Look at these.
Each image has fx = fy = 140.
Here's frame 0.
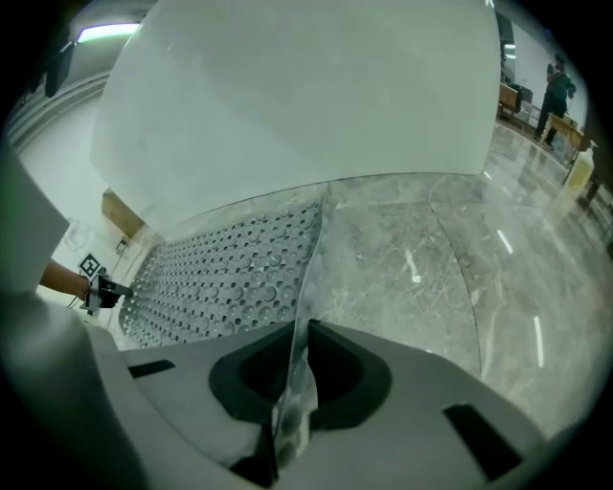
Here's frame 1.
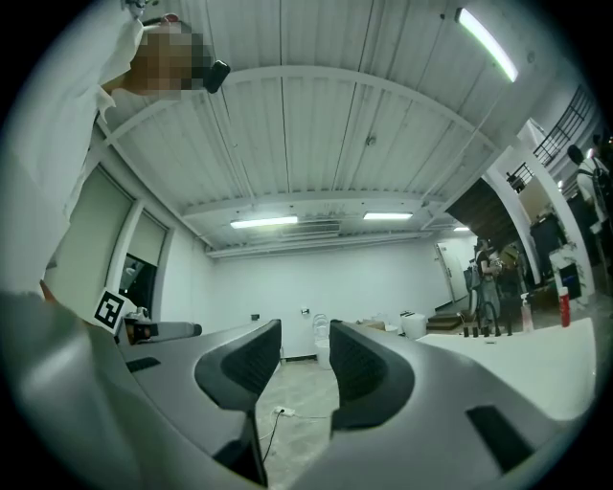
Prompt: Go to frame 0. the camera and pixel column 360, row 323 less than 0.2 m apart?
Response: yes

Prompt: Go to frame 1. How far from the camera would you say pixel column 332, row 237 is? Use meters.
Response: 3.409

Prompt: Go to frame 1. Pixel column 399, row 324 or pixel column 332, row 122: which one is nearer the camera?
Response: pixel column 332, row 122

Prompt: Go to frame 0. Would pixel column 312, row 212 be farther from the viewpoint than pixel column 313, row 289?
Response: yes

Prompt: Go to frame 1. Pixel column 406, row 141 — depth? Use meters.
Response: 1.535

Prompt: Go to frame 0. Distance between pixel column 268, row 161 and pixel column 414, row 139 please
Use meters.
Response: 0.322

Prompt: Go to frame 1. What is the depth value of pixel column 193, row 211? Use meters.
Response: 2.154

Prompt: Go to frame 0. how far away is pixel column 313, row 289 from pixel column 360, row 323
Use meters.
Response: 0.067

